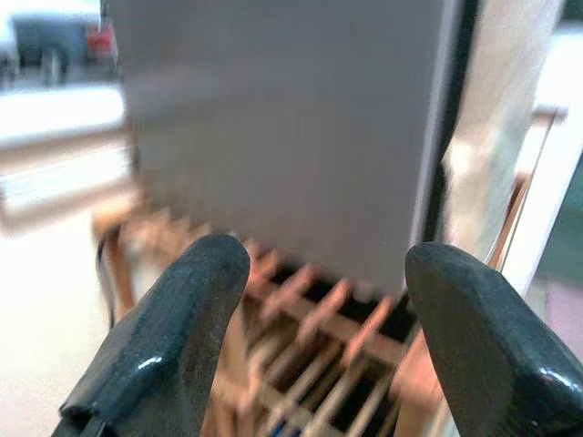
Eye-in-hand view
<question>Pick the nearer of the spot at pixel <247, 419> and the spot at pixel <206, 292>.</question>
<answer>The spot at pixel <206, 292></answer>
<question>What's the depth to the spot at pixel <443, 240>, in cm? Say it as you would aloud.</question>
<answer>Twenty-nine centimetres</answer>
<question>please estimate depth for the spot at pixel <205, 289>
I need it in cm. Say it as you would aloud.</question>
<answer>Seven centimetres</answer>
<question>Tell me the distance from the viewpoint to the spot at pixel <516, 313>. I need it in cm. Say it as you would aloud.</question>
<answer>Six centimetres</answer>
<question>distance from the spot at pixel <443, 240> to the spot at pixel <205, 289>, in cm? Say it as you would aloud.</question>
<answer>Twenty-six centimetres</answer>
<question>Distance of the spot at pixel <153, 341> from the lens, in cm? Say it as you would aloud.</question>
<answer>Six centimetres</answer>
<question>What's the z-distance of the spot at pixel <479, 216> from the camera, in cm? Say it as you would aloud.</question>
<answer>Twenty-eight centimetres</answer>
